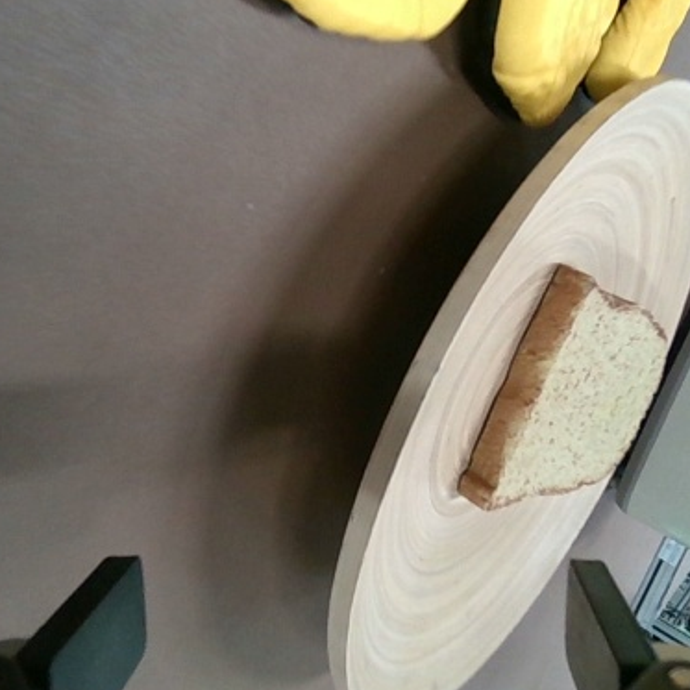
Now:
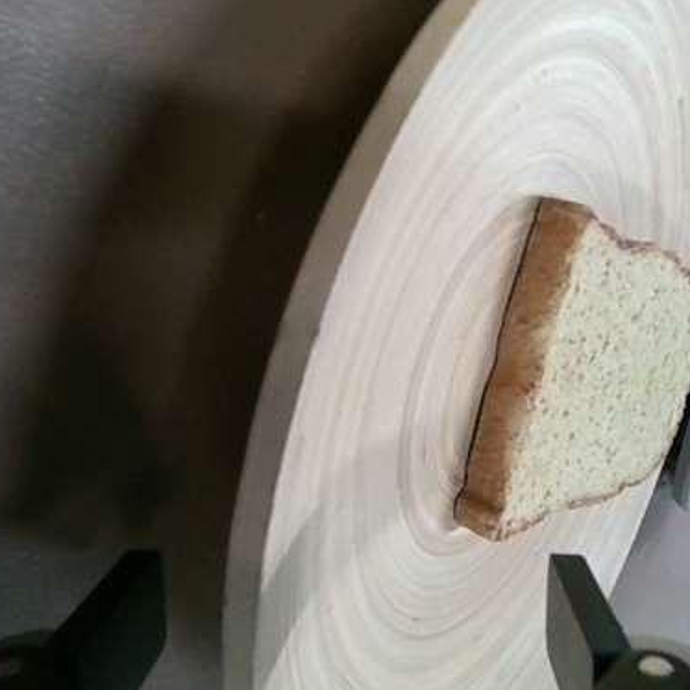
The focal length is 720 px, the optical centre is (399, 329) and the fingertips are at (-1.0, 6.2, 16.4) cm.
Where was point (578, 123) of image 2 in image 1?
[595, 214]
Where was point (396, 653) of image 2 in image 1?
[407, 581]
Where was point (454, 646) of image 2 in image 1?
[442, 583]
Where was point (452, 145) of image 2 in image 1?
[514, 239]
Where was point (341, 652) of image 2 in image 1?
[380, 571]
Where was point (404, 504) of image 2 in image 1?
[430, 475]
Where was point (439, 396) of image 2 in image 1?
[466, 401]
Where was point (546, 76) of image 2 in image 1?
[582, 187]
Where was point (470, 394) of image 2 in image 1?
[485, 401]
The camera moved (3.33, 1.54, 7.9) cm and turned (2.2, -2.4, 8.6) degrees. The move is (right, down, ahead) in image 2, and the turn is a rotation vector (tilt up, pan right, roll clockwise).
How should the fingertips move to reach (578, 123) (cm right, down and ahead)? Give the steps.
Same point in image 1: (595, 214)
Lens distortion: small
Without the rotation = (595, 214) rotated by (-2.2, 2.4, -8.6) degrees = (609, 211)
Disparity in y = 211 − 123 = 88 px
Pixels from centre = 211 − 329 = -118 px
Depth = (focal length × move down − pixels from centre × move ahead) ÷ disparity = (720 × 1.54 − (-118) × 7.9) ÷ 88 = (1108.8 − (-932.2)) ÷ 88 = 2041 ÷ 88 = 23.2 cm
Right of the camera = (x − centre x) × depth ÷ focal length = (578 − 399) × 23.2 ÷ 720 = 5.8 cm
Down from the camera = (y − centre y) × depth ÷ focal length = (123 − 329) × 23.2 ÷ 720 = -6.6 cm
Offset = (right, down, depth) − fingertips = (5.8, -6.6, 23.2) − (-1.0, 6.2, 16.4) = (6.8, -12.8, 6.8) cm
Between the fingers? no
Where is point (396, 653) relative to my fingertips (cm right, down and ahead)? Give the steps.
Same point in image 1: (407, 581)
Lens distortion: small
Without the rotation = (407, 581) rotated by (-2.2, 2.4, -8.6) degrees = (478, 607)
Disparity in x = 478 − 396 = 82 px
Pixels from centre = 478 − 399 = 79 px
Depth = (focal length × move right − pixels from centre × move ahead) ÷ disparity = (720 × 3.33 − 79 × 7.9) ÷ 82 = (2397.6 − 624.1) ÷ 82 = 1773.5 ÷ 82 = 21.6 cm
Right of the camera = (x − centre x) × depth ÷ focal length = (396 − 399) × 21.6 ÷ 720 = -0.1 cm
Down from the camera = (y − centre y) × depth ÷ focal length = (653 − 329) × 21.6 ÷ 720 = 9.7 cm
Offset = (right, down, depth) − fingertips = (-0.1, 9.7, 21.6) − (-1.0, 6.2, 16.4) = (0.9, 3.5, 5.2) cm
Between the fingers? no
